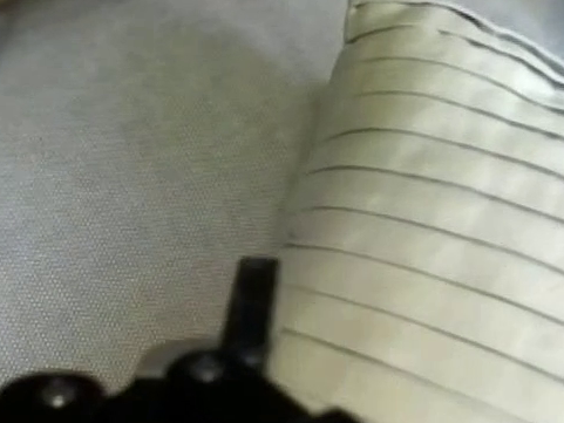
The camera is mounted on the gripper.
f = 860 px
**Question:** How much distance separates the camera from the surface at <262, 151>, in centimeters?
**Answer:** Roughly 33.7 cm

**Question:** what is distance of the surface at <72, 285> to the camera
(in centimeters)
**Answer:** Roughly 31.5 cm

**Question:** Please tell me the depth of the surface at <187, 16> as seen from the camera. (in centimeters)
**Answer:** Roughly 35.5 cm

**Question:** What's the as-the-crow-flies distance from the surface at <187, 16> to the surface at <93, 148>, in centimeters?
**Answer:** Roughly 6.8 cm

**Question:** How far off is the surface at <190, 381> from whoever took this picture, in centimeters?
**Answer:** Roughly 11.4 cm

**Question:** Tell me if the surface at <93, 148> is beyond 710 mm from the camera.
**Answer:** No

